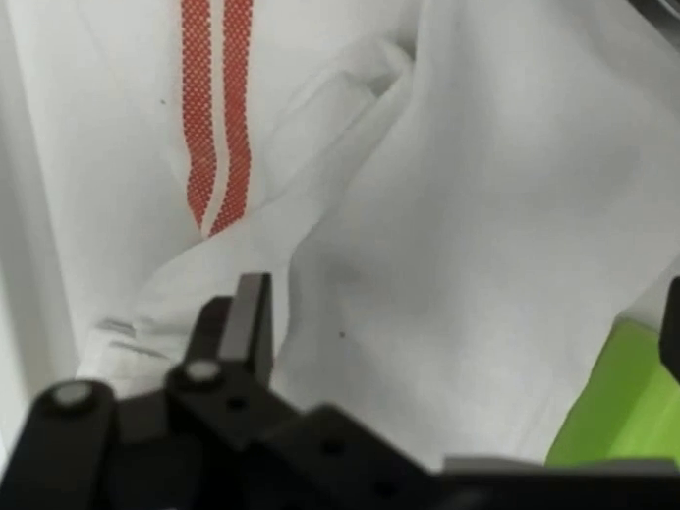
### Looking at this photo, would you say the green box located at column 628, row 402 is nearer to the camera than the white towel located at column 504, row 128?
no

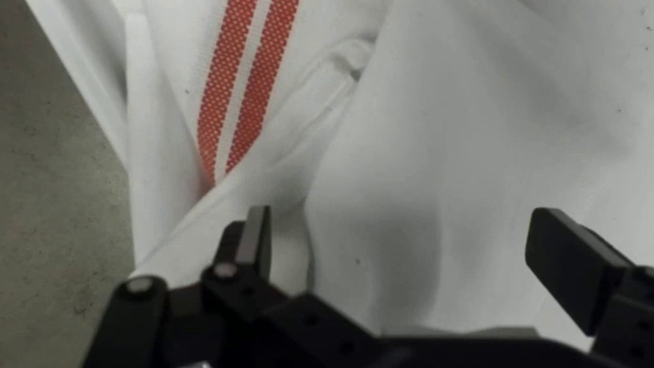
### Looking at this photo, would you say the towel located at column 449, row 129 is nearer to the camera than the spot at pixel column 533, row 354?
no

